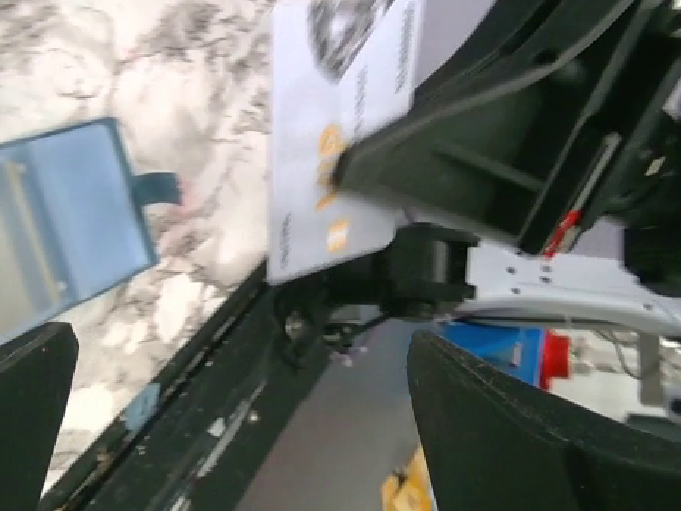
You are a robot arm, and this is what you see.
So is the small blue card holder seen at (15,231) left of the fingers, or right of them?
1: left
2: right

1

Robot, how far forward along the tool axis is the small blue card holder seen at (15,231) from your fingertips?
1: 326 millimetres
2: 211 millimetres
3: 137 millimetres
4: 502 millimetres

3

